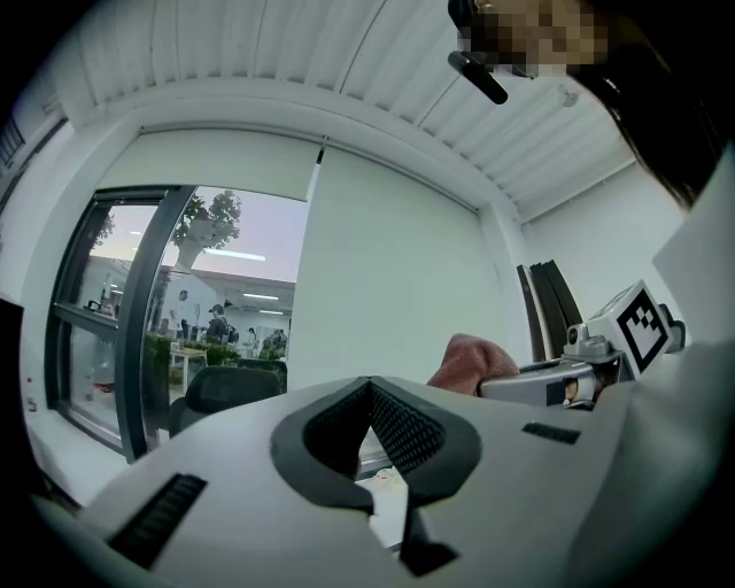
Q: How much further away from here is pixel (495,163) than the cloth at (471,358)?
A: Depth difference is 49.6 inches.
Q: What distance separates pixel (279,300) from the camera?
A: Around 29.5 inches.
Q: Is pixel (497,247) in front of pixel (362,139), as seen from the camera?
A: no
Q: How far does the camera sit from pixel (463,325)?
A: I'd say 42.8 inches.
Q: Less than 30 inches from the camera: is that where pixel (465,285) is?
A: no
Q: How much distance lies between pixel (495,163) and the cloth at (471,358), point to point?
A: About 94.0 inches apart.
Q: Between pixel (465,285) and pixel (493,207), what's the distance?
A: It's about 46.3 inches.
